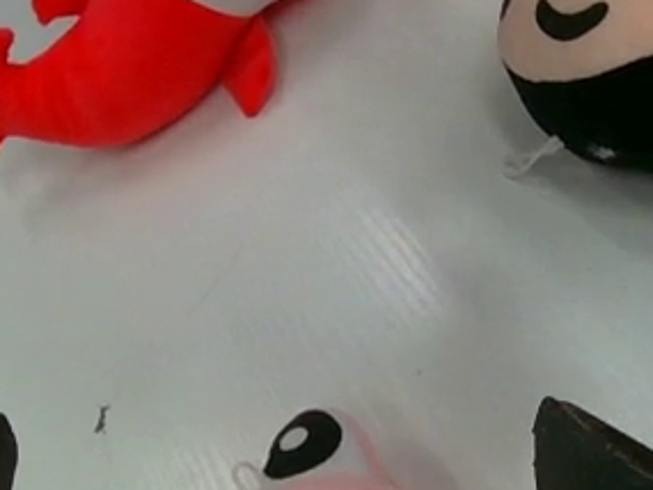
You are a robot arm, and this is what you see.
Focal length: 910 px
Q: Estimate the camera's range to the point at x=617, y=346. (Unit: cm)
A: around 31.5cm
Q: Identify whichever of the point at x=376, y=53 and the point at x=610, y=314 lies farther from the camera.
A: the point at x=376, y=53
Q: Can you tell how far the point at x=461, y=248 is from the camera, in cm?
A: around 35.4cm
Q: Find which of the point at x=239, y=67 and the point at x=333, y=340 lies farther from the camera.
A: the point at x=239, y=67
Q: distance camera the point at x=205, y=131
(Unit: cm)
A: around 42.8cm
Q: In three-dimensional space, how far apart are the point at x=461, y=248 and the point at x=610, y=314, in cm?
A: around 6.2cm
